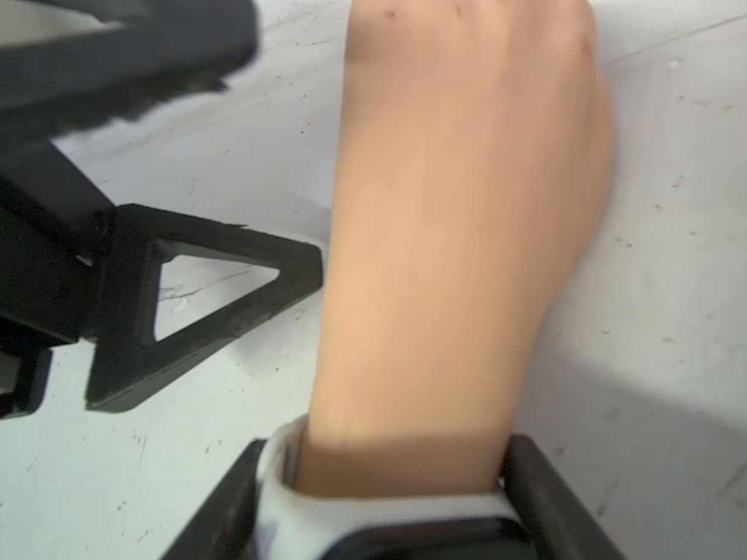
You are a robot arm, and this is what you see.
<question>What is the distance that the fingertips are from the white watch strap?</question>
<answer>Approximately 1.2 inches</answer>
